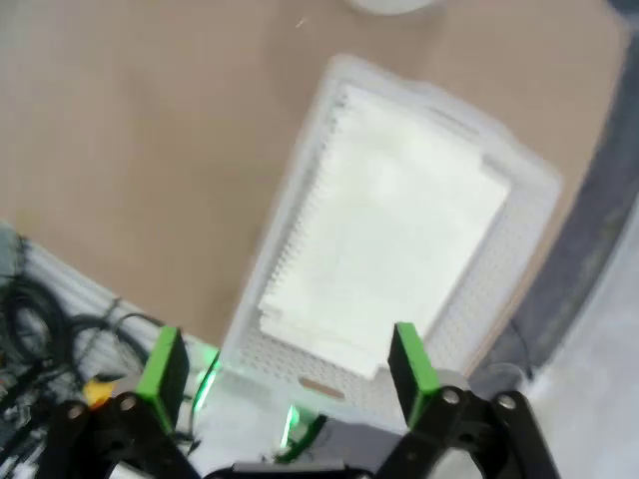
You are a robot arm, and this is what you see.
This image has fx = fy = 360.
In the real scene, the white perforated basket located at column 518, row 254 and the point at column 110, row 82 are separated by 443 mm, point to point.
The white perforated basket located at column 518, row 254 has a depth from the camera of 287 mm.
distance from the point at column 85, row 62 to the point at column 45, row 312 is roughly 485 mm
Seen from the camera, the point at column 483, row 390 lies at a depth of 1420 mm.
